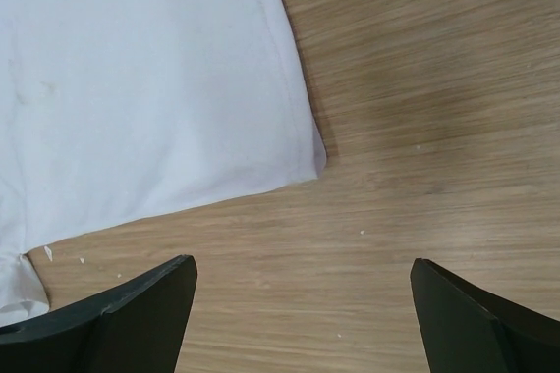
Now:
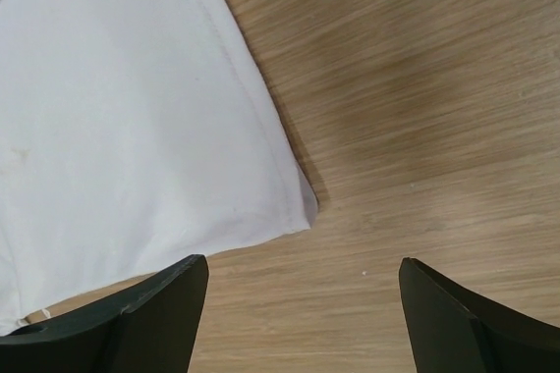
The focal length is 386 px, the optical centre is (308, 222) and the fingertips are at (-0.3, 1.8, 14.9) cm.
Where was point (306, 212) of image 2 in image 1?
[315, 164]
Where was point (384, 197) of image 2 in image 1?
[390, 157]
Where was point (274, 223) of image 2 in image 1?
[284, 170]
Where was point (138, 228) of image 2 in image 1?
[150, 170]
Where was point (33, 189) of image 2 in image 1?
[55, 123]
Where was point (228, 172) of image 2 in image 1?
[246, 120]
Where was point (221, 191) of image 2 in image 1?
[236, 139]
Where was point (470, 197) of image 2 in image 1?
[470, 164]
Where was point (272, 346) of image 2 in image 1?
[264, 301]
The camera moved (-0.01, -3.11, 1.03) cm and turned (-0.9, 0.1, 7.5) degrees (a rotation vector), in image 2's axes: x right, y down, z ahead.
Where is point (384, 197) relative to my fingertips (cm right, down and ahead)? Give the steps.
Same point in image 1: (390, 157)
Lens distortion: small
Without the rotation = (390, 157) rotated by (0.9, -0.1, -7.5) degrees = (380, 141)
Parallax in y = 141 − 197 = -56 px
Pixels from centre = 141 − 222 = -81 px
Depth = (focal length × move down − pixels from centre × move ahead) / parallax = (386 × (-3.11) − (-81) × 1.03) / (-56) = (-1200.46 − (-83.43)) / (-56) = -1117.03 / (-56) = 19.9 cm
Right of the camera = (x − centre x) × depth / focal length = (384 − 308) × 19.9 / 386 = 3.9 cm
Down from the camera = (y − centre y) × depth / focal length = (197 − 222) × 19.9 / 386 = -1.3 cm
Offset = (right, down, depth) − fingertips = (3.9, -1.3, 19.9) − (-0.3, 1.8, 14.9) = (4.2, -3.1, 5.0) cm
Would the fingertips close on that exact spot? no
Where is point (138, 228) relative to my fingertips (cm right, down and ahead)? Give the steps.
Same point in image 1: (150, 170)
Lens distortion: small
Without the rotation = (150, 170) rotated by (0.9, -0.1, -7.5) degrees = (143, 185)
Parallax in y = 185 − 228 = -43 px
Pixels from centre = 185 − 222 = -37 px
Depth = (focal length × move down − pixels from centre × move ahead) / parallax = (386 × (-3.11) − (-37) × 1.03) / (-43) = (-1200.46 − (-38.11)) / (-43) = -1162.35 / (-43) = 27.0 cm
Right of the camera = (x − centre x) × depth / focal length = (138 − 308) × 27.0 / 386 = -11.9 cm
Down from the camera = (y − centre y) × depth / focal length = (228 − 222) × 27.0 / 386 = 0.4 cm
Offset = (right, down, depth) − fingertips = (-11.9, 0.4, 27.0) − (-0.3, 1.8, 14.9) = (-11.6, -1.4, 12.1) cm
Would the fingertips close on that exact spot? no
